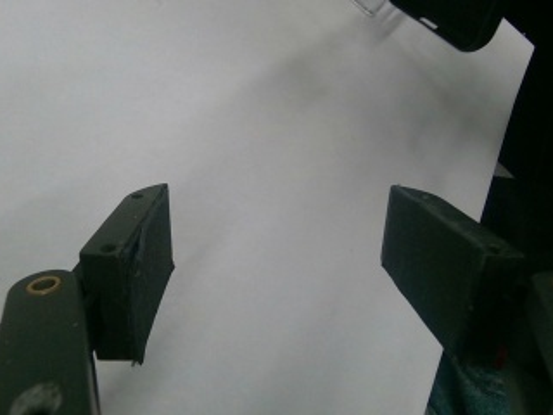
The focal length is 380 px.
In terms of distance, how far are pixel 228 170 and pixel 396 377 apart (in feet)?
0.416

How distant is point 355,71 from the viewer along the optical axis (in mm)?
280

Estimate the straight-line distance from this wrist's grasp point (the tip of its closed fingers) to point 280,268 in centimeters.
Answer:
6.7

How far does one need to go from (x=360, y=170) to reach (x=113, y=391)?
17.6 cm

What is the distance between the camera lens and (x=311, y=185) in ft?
0.686

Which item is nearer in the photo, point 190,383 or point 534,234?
point 190,383

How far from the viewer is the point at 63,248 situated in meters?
0.135

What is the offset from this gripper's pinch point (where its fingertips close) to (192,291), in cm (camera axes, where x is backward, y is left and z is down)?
(-3.9, 3.4, 2.8)

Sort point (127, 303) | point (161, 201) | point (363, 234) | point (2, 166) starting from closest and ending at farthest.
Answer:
point (127, 303) < point (161, 201) < point (2, 166) < point (363, 234)

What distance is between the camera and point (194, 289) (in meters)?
0.152

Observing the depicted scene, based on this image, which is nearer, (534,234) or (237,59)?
(237,59)

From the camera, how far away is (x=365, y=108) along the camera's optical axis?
265 mm

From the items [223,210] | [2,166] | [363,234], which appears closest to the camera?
[2,166]

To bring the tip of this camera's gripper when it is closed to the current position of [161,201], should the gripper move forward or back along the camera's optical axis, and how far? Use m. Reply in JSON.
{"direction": "back", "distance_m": 0.021}

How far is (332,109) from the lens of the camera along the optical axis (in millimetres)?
248

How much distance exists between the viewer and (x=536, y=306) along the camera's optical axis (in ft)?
0.220

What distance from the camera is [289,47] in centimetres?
25.5

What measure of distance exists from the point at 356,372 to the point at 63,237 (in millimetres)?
138

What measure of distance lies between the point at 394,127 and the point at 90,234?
21.4 centimetres

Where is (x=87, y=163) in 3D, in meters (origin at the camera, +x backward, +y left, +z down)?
(-0.153, 0.081, -0.019)

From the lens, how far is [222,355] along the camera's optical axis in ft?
0.480

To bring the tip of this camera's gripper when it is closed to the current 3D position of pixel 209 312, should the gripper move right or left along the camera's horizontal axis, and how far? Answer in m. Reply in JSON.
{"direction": "left", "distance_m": 0.027}

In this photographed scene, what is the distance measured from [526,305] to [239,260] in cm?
11.5

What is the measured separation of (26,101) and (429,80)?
0.982ft

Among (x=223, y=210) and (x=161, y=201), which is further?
(x=223, y=210)

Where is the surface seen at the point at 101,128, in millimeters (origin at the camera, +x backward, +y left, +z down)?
(-163, 80, -36)

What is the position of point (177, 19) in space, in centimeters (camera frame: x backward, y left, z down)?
(-21.7, 5.9, -11.2)
